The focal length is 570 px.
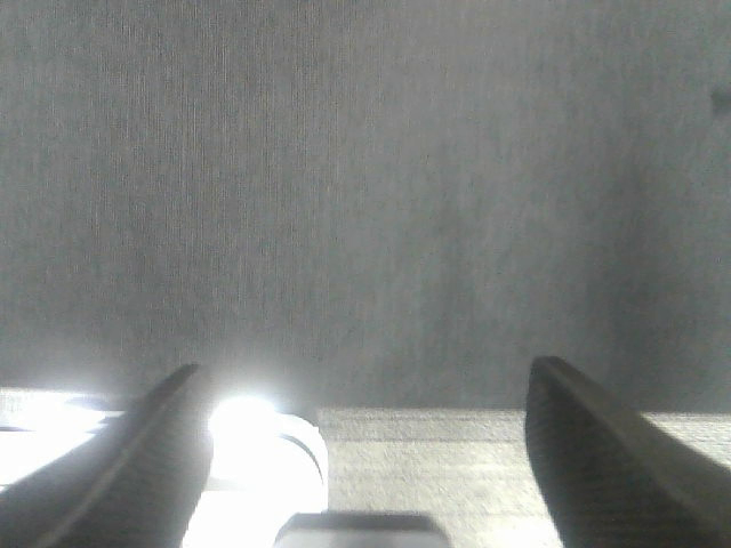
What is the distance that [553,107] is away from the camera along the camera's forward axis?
0.36 meters

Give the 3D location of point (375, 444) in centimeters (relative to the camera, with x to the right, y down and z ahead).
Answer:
(1.7, 34.5, 103.8)

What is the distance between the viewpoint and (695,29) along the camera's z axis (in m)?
0.36

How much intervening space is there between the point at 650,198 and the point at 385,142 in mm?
167

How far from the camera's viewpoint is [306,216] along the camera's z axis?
14.07 inches

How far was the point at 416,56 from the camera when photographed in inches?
14.15

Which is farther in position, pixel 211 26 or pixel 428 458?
pixel 428 458

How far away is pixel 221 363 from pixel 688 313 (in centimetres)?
28.9

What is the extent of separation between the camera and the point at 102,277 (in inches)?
14.06

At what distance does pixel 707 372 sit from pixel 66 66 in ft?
1.44

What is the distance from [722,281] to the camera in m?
0.35

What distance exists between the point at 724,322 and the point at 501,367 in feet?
0.46

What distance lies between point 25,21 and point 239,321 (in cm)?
23.2

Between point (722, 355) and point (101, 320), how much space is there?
1.255 ft

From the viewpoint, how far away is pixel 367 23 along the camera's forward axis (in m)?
0.36

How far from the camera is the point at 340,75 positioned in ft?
1.18

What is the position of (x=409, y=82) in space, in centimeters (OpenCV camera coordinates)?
(2.7, -10.8, 35.9)

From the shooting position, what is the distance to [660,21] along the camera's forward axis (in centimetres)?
35.9

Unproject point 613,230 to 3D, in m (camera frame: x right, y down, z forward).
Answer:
(0.153, -0.015, 0.356)

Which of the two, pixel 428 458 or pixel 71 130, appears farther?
pixel 428 458

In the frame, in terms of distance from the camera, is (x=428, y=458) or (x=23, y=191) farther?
(x=428, y=458)
